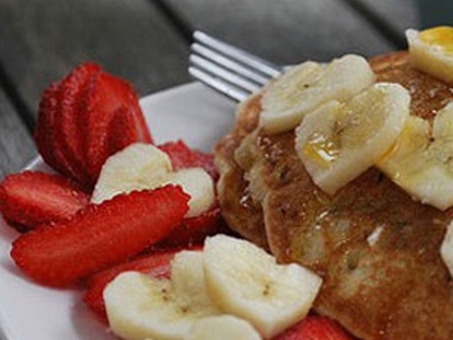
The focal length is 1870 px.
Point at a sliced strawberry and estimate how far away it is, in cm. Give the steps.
Position in the image: (99, 236)
Edge pixels: (19, 267), (188, 197)
Size in the image = √((188 - 19)² + (267 - 197)²) = 183 px
Actual size ≈ 4.0 cm
Depth = focal length × actual size / size in the image = 1870 × 4.0 / 183 = 40.9 cm
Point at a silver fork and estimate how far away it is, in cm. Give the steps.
Position in the image: (228, 66)
Edge pixels: (191, 52), (266, 83)
Size in the image = √((266 - 191)² + (83 - 52)²) = 81 px
Actual size ≈ 2.2 cm
Depth = focal length × actual size / size in the image = 1870 × 2.2 / 81 = 50.8 cm
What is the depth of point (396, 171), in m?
0.401
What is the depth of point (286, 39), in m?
0.627
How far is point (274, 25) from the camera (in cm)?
63.8
